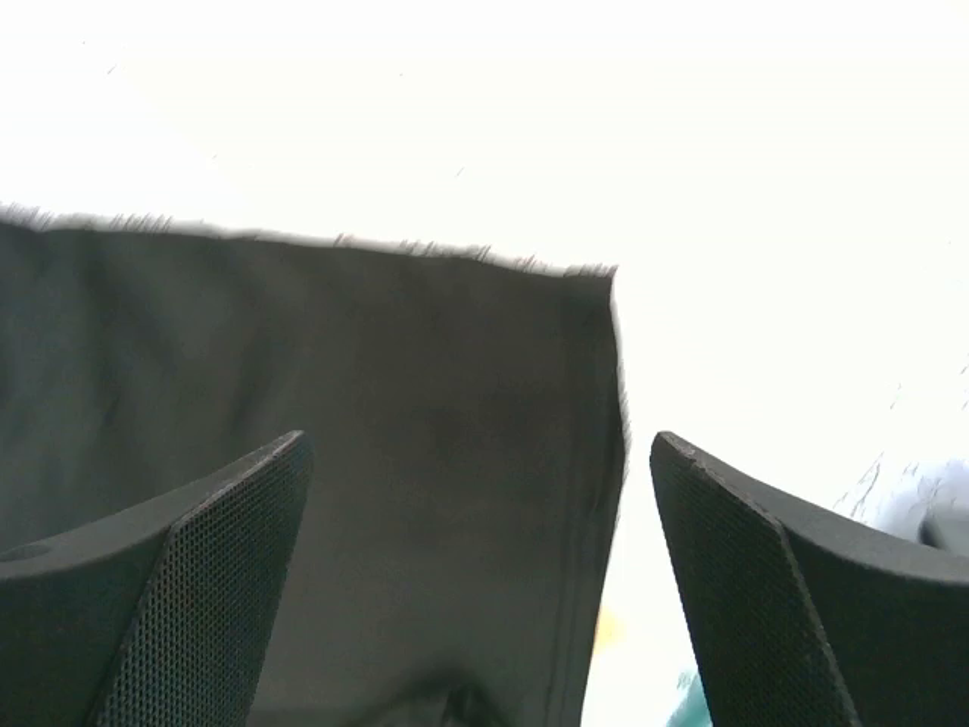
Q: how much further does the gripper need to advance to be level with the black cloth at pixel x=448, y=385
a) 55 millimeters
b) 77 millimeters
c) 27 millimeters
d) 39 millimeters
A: b) 77 millimeters
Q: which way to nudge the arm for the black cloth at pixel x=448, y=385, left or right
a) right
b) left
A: b) left
